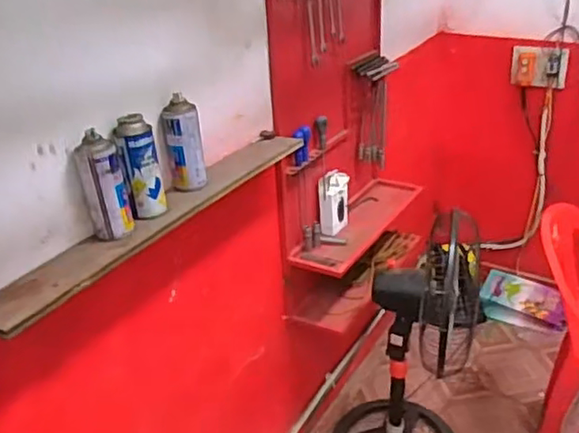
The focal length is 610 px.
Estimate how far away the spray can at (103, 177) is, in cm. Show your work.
Edge pixels: (88, 128), (119, 238)
True span ≈ 18.4 cm
Span in pixels = √((119 - 88)² + (238 - 128)²) = 114 px
Depth = focal length × true span / span in pixels = 610 × 18.4 / 114 = 98.5 cm
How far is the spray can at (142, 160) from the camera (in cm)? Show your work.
Edge pixels: (127, 114), (155, 217)
True span ≈ 18.4 cm
Span in pixels = √((155 - 127)² + (217 - 114)²) = 107 px
Depth = focal length × true span / span in pixels = 610 × 18.4 / 107 = 104.9 cm
